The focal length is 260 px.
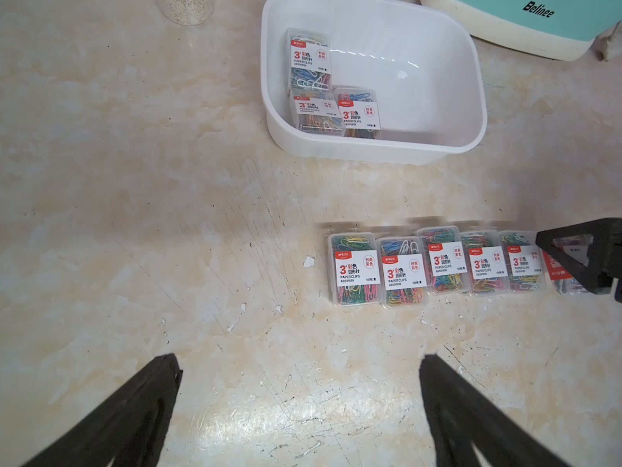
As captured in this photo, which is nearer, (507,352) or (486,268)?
(486,268)

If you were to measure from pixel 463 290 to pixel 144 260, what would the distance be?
0.328 meters

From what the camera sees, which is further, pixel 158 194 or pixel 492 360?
pixel 492 360

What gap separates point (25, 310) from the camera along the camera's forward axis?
8.30 inches

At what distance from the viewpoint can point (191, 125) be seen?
0.270 metres

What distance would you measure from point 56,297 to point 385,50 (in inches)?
17.27

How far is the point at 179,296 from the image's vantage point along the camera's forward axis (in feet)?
0.801

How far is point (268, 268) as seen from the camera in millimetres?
269

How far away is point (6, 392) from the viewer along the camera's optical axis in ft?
0.658

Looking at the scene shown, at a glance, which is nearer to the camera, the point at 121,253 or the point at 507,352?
the point at 121,253

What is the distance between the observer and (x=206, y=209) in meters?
0.262

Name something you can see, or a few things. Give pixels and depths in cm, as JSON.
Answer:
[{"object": "storage box", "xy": [361, 152], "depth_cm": 27.3}]

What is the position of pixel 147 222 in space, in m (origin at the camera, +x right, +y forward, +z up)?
(-0.162, 0.246, 0.010)

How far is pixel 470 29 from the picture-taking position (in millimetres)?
380

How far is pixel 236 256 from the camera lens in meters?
0.263

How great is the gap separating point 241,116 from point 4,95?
0.228 m

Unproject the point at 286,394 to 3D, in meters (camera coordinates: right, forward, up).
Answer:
(-0.024, 0.256, -0.146)

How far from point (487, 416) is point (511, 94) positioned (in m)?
0.457
